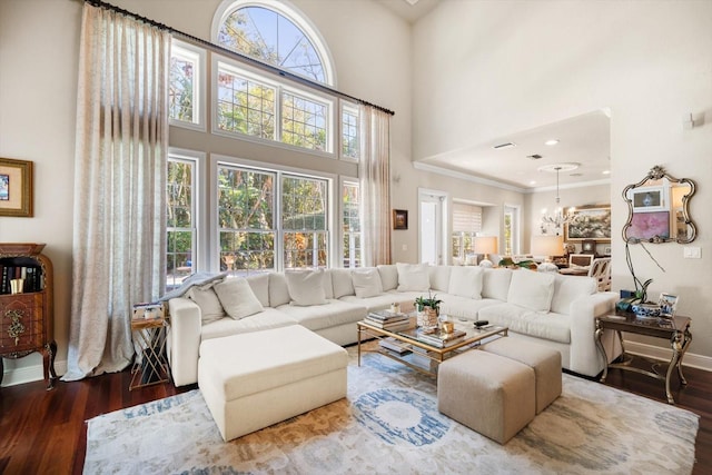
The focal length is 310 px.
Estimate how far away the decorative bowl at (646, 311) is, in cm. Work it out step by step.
Endpoints: (632, 309), (660, 309)
Physical size: about 25.2 cm
Apparent size = 660 - 632 = 28 px
Distance from the camera = focal length * physical size / apparent size = 310 * 25.2 / 28 = 279.0 cm
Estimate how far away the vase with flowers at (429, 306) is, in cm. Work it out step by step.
Endpoints: (429, 290), (429, 328)
Physical size: about 34.2 cm
Apparent size = 328 - 290 = 38 px
Distance from the camera = focal length * physical size / apparent size = 310 * 34.2 / 38 = 279.0 cm
